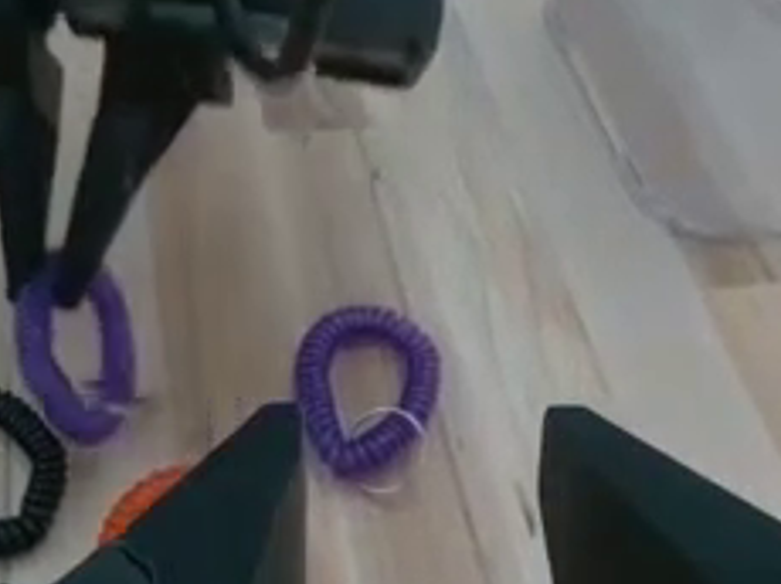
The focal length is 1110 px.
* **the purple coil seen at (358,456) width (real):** 4.0 centimetres
